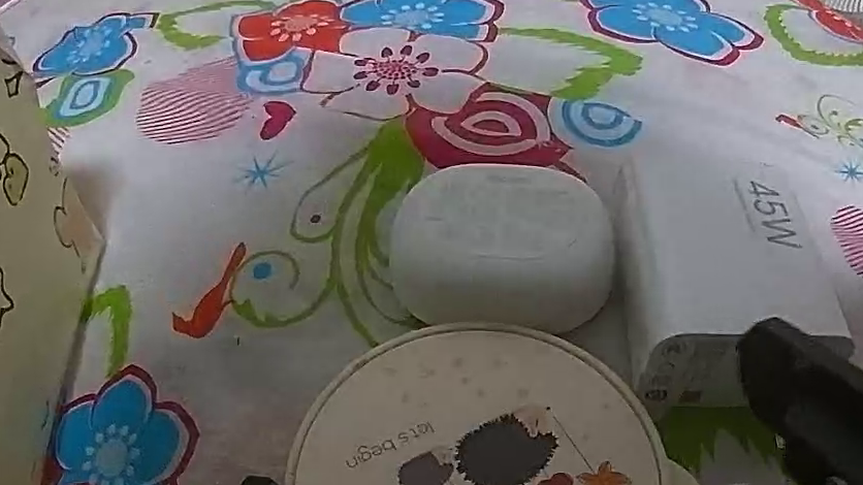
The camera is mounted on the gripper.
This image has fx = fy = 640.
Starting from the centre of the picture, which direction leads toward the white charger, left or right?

Right

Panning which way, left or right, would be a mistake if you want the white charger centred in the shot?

Left

